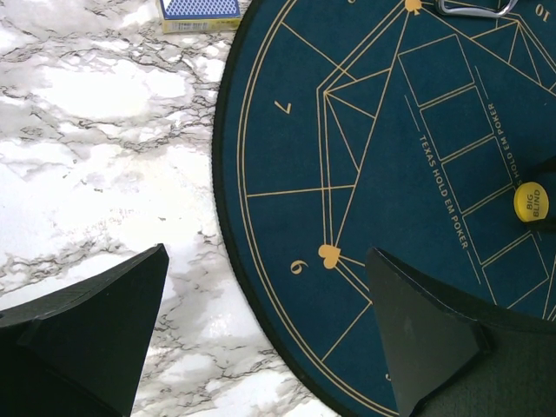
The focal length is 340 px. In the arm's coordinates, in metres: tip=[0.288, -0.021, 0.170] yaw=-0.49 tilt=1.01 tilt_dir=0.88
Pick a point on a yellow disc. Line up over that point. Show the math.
Yellow disc: at (532, 197)
Where the gripper would land: (220, 252)
Error right in the image ≈ 0.361 m
Error up in the image ≈ 0.060 m
Image right, in the arm's axes = (cos(yaw), sin(yaw)) = (cos(-0.49), sin(-0.49)) = (0.882, -0.471)
Image up, in the arm's axes = (-sin(yaw), cos(yaw)) = (0.471, 0.882)
Move = error right × image right + error up × image up = 0.361 × (0.882, -0.471) + 0.060 × (0.471, 0.882) = (0.347, -0.117) m
Target = tip + move = (0.288, -0.021) + (0.347, -0.117) = (0.635, -0.138) m
Distance to move = √(0.347² + (-0.117)²) = 0.366 m
Lined up before the move (within 0.02 m)? 0.366 ≥ 0.02, so no
